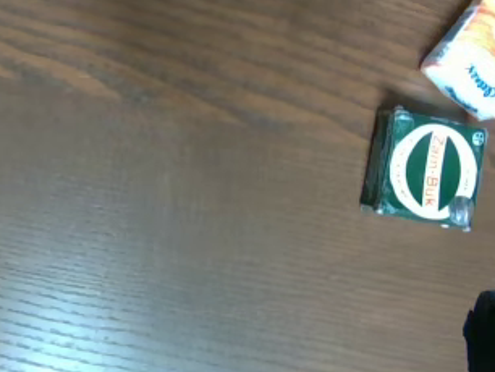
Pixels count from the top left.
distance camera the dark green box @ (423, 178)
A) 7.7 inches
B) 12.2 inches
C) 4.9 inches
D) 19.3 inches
B) 12.2 inches
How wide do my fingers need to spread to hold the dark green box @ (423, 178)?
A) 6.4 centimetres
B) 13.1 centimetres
A) 6.4 centimetres
